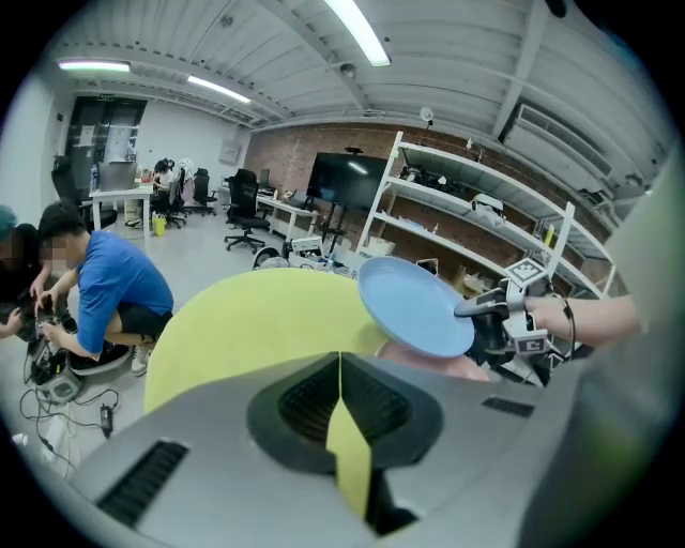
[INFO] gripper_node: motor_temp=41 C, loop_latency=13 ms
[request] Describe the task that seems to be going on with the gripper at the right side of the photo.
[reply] A hand-held gripper seems to be picking up or placing a plate at the round table.
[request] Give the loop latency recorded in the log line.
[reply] 13 ms
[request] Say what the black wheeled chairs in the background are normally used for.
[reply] They are normally used for sitting on, usually at a desk.
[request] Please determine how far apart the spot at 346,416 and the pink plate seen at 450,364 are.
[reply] about 0.7 ft
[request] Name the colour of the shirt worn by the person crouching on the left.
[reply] The crouching person's shirt is blue.
